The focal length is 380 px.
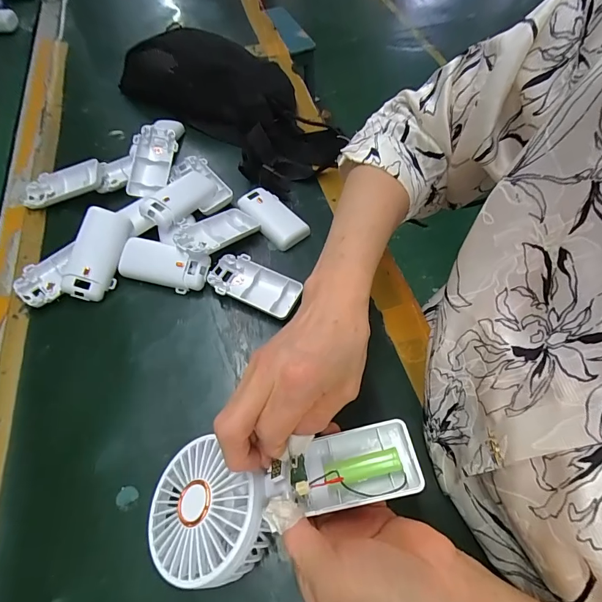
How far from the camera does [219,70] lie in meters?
0.542

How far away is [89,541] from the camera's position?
28.0 cm

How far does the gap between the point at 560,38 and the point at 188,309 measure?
35.3 centimetres

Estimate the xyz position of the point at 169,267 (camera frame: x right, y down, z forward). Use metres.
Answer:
(-0.136, -0.035, 0.392)

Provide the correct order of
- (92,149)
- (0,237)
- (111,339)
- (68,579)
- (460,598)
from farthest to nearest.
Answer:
1. (92,149)
2. (0,237)
3. (111,339)
4. (68,579)
5. (460,598)

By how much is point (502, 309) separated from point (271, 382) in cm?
15.6

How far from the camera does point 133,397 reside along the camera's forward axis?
0.335m

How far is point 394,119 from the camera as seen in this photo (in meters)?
0.314

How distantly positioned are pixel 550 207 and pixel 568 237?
0.023 meters

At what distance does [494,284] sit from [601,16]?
0.144 metres

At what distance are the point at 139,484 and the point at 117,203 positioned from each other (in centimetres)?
34.6

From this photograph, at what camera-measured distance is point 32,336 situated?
0.374 metres

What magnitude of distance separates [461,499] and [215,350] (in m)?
0.236

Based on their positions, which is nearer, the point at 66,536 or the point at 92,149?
the point at 66,536

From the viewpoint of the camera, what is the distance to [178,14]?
811 mm

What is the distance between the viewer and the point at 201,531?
23.3cm

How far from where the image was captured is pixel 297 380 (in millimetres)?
206

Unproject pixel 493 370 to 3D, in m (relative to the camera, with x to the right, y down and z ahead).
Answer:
(0.122, 0.044, 0.240)

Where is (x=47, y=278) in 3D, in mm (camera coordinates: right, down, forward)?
(-273, -25, 407)

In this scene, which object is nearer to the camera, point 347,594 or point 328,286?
point 347,594

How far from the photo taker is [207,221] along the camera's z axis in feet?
1.389

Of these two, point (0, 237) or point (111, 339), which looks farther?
point (0, 237)

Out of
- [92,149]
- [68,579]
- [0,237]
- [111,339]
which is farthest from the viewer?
[92,149]
